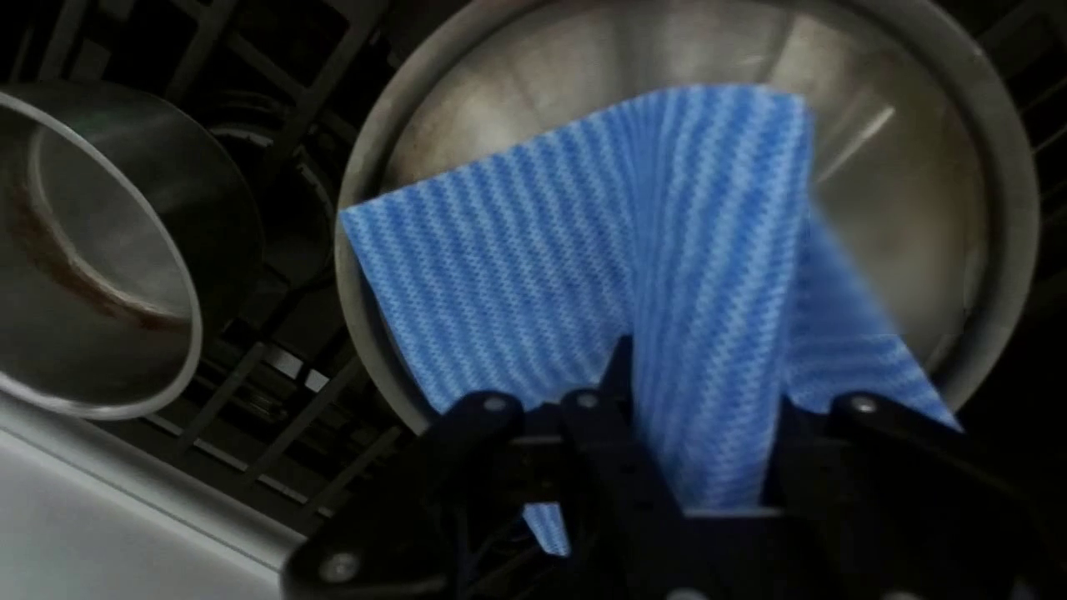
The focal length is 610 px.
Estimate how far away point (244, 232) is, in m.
0.293
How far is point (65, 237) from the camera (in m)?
0.335
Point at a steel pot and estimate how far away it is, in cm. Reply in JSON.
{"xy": [167, 183], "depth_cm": 24.8}
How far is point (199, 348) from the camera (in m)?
0.261
